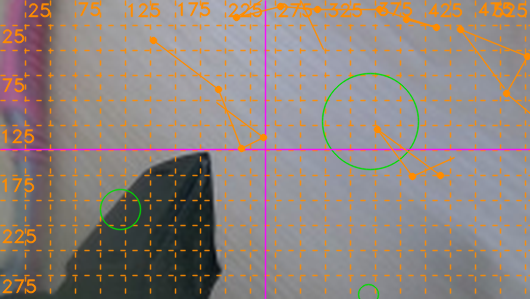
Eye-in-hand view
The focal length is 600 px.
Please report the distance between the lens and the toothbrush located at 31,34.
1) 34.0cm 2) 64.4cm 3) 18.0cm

3

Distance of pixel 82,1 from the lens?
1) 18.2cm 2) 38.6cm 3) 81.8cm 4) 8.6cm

1

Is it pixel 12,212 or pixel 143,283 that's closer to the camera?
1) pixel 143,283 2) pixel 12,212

1

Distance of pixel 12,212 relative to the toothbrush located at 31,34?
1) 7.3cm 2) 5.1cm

2

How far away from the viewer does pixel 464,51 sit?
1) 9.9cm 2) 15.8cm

2

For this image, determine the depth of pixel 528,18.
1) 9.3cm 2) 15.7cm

2

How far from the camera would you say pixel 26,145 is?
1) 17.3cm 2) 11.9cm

1

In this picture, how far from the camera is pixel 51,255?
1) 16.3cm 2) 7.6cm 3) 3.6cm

1

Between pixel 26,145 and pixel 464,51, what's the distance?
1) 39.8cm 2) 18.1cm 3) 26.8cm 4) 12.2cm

4

